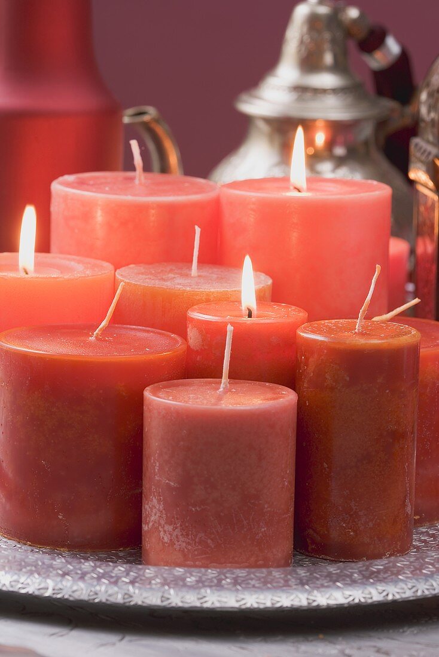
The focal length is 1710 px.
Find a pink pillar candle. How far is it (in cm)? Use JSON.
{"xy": [218, 475], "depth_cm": 70.4}
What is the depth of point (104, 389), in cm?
72.6
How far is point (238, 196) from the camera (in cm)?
82.0
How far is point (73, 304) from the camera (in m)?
0.789
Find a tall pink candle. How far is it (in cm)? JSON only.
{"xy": [311, 240], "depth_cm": 81.1}
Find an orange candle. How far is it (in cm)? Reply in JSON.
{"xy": [177, 293], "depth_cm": 77.7}
